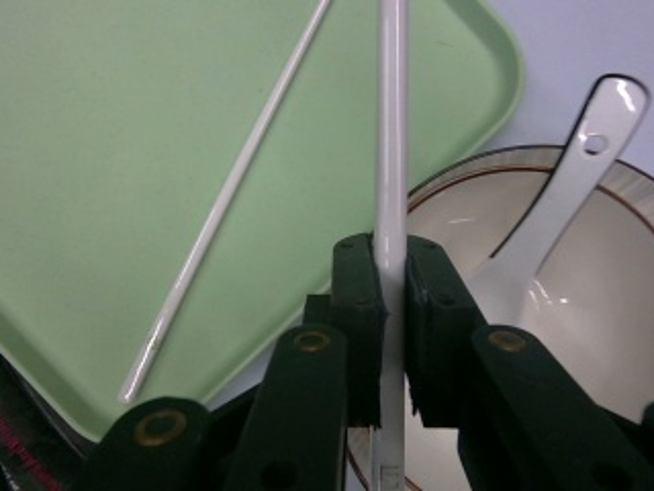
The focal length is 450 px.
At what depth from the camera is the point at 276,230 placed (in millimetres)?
209

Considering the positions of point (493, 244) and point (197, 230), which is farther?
point (197, 230)

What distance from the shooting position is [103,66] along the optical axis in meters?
0.212

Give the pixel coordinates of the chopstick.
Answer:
[389,123]

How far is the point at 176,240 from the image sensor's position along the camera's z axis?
0.689 ft

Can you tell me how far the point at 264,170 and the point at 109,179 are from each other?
0.238ft

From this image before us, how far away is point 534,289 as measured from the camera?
186mm

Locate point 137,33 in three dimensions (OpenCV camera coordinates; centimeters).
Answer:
(-8.9, -10.0, 21.2)

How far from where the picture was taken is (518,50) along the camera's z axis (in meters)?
0.197

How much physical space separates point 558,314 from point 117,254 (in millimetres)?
200

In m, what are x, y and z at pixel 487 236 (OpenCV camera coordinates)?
(0.058, -0.003, 0.158)

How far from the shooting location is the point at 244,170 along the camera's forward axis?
0.687 ft

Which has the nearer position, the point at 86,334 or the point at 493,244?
the point at 493,244

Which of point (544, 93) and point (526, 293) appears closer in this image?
point (526, 293)

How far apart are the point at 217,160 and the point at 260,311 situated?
0.073 metres

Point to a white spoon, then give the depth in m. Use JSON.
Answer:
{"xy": [558, 205], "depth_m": 0.138}

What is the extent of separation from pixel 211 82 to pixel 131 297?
0.107 metres

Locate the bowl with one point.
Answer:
[620,307]

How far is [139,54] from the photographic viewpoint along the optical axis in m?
0.212

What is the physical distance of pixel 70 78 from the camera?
0.212m
